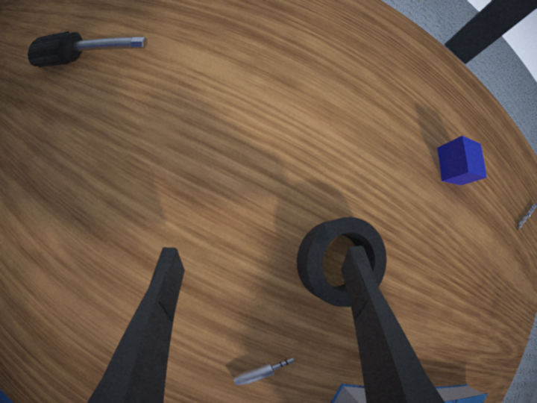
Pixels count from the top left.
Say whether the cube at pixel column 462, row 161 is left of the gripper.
no
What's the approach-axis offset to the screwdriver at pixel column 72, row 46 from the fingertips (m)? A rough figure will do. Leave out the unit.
0.10
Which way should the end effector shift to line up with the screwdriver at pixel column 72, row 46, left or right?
left
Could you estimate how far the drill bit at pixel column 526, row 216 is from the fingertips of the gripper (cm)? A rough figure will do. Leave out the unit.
34
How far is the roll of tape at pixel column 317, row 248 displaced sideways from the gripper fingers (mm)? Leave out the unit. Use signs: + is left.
-27
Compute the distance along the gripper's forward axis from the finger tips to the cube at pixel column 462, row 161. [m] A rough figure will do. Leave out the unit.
0.06
